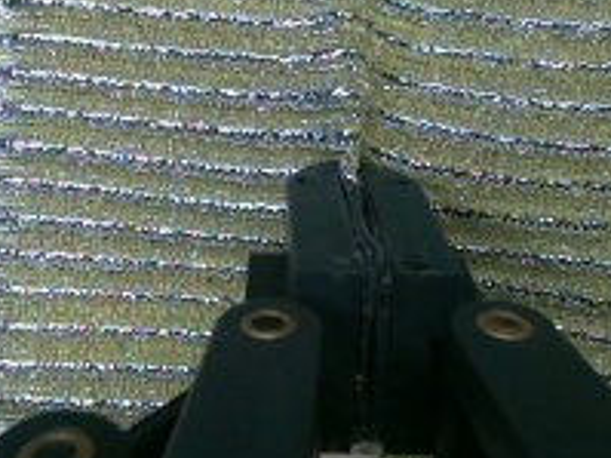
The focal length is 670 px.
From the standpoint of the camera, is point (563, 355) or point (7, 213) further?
point (7, 213)

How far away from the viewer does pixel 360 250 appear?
0.280 feet

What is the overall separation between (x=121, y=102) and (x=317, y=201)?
2.18 inches

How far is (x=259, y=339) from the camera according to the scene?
0.072m

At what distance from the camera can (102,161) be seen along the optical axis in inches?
5.14

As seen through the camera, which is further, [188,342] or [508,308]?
[188,342]

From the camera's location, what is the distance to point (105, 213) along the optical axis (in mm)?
131

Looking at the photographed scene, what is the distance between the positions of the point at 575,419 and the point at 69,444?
0.148 ft

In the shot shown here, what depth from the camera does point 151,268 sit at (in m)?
0.130

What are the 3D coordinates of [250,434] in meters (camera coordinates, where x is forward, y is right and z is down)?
(0.059, -0.005, 0.018)

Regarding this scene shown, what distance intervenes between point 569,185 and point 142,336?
85mm

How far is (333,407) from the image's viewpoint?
0.083 metres

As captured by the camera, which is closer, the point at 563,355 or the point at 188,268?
the point at 563,355

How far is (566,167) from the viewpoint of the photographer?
12.6 centimetres

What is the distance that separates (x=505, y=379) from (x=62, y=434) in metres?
0.042

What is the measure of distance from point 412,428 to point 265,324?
0.022 metres

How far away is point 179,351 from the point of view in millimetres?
128

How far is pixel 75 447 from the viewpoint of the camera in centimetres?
6.1

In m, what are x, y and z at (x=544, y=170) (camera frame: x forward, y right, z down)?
(0.126, 0.045, -0.011)

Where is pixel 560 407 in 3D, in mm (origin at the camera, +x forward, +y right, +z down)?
(62, 23, 16)

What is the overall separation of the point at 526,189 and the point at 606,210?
0.049 feet
